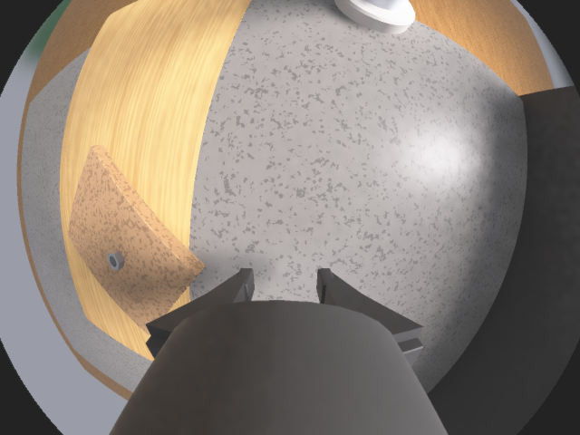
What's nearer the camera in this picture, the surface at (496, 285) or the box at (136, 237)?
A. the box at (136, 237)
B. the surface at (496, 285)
A.
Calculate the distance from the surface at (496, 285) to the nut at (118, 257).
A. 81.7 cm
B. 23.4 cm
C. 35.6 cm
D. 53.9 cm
D.
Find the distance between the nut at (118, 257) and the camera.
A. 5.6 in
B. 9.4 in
A.
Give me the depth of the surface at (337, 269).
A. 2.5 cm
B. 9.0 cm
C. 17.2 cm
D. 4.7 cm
C.
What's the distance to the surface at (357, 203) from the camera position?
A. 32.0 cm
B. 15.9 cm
B.
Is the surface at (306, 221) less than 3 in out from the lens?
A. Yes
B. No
B.
